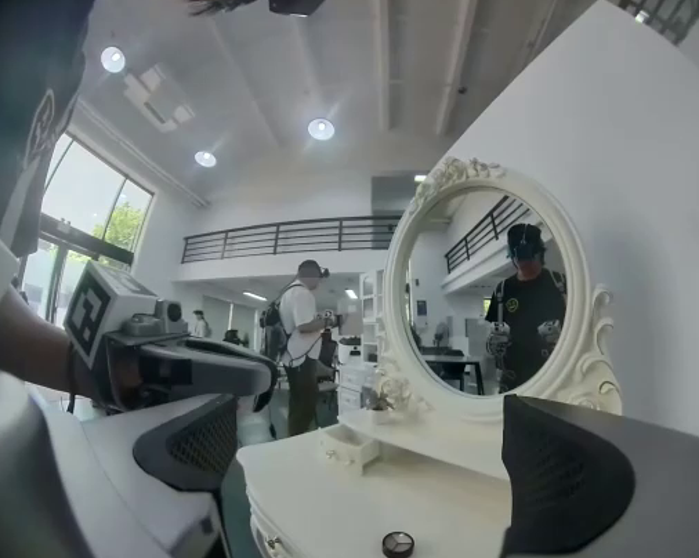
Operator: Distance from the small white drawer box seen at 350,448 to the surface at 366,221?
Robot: 471.6 centimeters
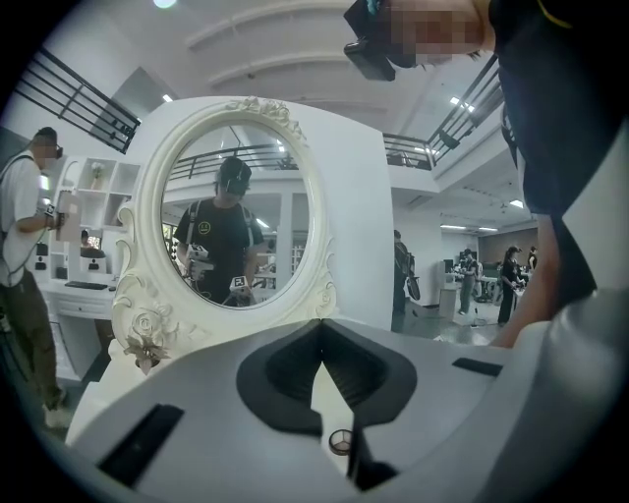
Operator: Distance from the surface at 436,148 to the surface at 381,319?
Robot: 454.2 centimeters
